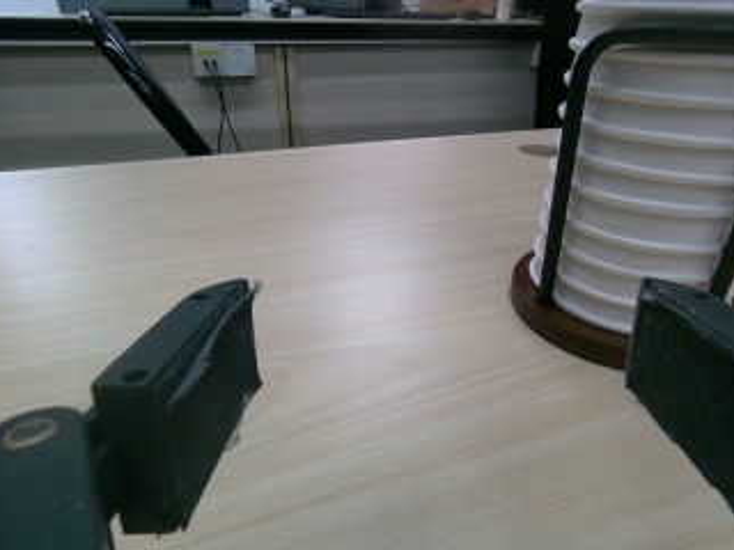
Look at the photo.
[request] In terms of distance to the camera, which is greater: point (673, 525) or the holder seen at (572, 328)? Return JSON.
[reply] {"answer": "holder seen at (572, 328)"}
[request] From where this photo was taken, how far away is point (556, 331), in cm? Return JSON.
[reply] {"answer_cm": 21.3}
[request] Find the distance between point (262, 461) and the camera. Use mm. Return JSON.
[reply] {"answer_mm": 166}
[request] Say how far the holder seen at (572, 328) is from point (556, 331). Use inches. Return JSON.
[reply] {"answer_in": 0.3}
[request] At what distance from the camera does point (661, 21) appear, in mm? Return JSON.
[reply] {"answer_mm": 154}
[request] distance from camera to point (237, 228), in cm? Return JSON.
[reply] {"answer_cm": 33.8}
